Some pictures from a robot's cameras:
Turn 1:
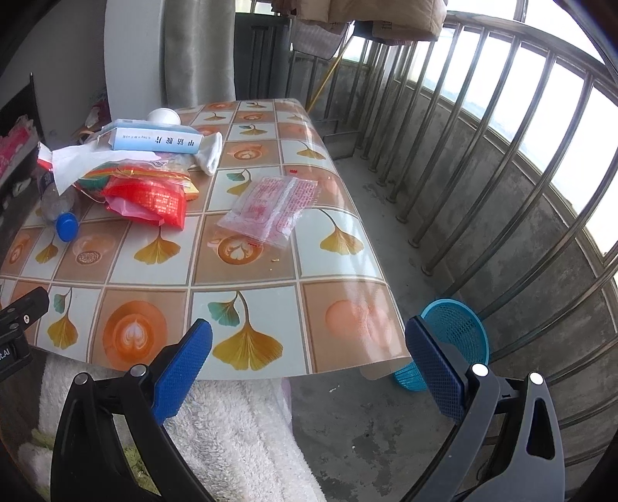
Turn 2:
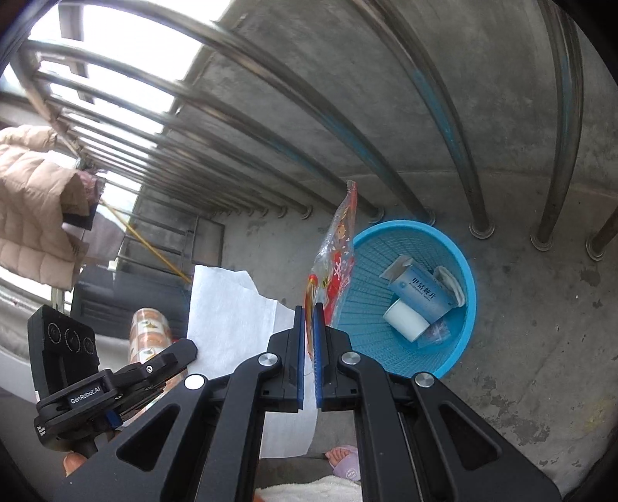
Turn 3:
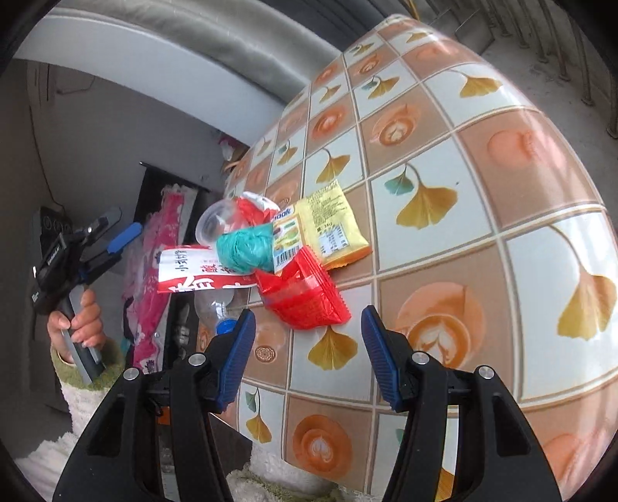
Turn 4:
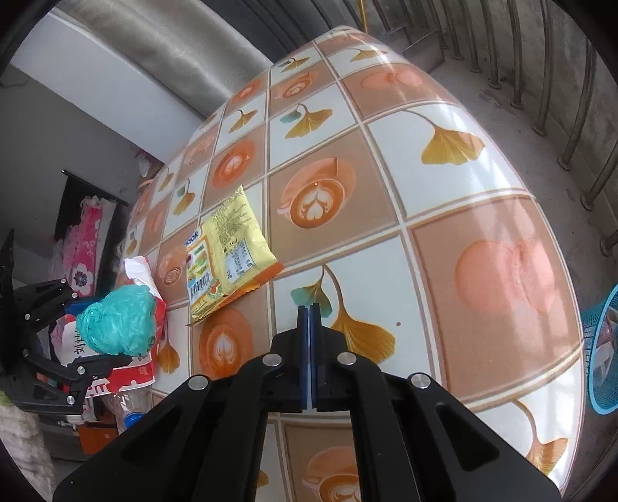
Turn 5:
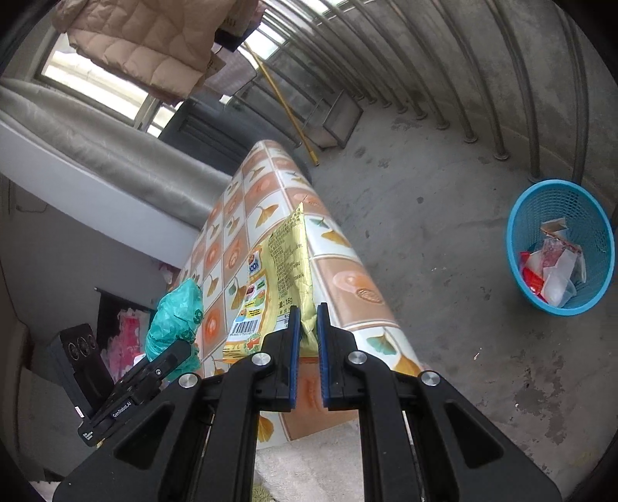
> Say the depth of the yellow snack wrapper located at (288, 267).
5.6 in.
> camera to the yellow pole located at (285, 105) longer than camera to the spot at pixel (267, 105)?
No.
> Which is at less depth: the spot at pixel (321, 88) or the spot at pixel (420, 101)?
The spot at pixel (420, 101).
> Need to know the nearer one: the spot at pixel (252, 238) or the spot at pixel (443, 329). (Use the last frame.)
The spot at pixel (252, 238).
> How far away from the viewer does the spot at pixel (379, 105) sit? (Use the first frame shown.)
47.2 in.
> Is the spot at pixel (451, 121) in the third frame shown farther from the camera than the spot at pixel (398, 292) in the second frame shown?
No.
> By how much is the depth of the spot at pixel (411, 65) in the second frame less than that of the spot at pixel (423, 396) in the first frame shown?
16.8 in.
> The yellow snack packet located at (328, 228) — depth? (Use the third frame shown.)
8.2 in.
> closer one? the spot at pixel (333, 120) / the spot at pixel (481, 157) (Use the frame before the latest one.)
The spot at pixel (481, 157).
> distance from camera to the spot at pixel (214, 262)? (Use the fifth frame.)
19.7 in.
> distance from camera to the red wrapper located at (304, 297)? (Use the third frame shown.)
7.2 in.
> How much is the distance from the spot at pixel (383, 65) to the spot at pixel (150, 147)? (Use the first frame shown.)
58.2 in.
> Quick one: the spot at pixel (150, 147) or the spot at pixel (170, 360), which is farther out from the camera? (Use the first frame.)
The spot at pixel (150, 147).
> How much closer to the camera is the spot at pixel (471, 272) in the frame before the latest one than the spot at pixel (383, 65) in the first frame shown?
38.1 in.
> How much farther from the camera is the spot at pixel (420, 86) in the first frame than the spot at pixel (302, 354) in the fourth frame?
28.1 in.
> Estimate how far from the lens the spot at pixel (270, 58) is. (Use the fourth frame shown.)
22.6 in.
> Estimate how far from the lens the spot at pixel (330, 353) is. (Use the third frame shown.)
7.3 in.
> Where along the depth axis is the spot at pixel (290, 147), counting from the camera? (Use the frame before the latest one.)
8.2 in.
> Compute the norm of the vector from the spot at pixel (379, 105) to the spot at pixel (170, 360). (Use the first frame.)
61.2 in.
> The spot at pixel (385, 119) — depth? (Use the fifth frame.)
40.1 in.
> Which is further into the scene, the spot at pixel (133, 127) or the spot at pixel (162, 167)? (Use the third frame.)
The spot at pixel (162, 167).
